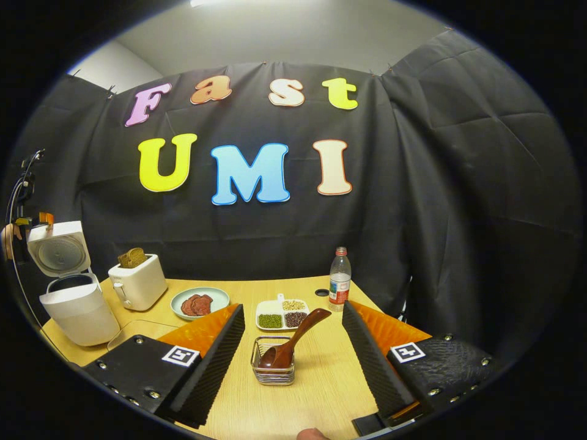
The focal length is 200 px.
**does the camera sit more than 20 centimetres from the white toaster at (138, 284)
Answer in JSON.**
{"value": true}

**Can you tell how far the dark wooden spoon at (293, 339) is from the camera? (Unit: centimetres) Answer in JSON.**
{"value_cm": 28.2}

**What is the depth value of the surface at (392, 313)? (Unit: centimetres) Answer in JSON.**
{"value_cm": 75.8}

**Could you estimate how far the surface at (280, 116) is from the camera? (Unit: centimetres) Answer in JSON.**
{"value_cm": 83.4}

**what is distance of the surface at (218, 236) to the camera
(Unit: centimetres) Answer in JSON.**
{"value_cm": 86.3}

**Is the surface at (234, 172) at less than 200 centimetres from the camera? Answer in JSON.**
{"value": true}

